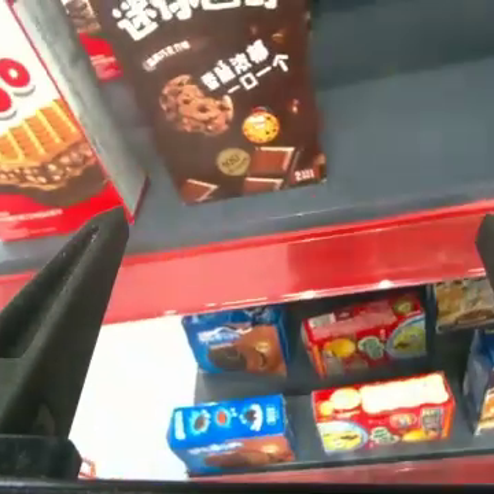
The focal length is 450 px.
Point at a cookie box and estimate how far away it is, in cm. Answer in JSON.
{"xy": [386, 412], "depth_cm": 45.0}
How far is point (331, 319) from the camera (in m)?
0.521
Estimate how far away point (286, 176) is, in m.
0.246
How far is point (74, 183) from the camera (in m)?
0.237
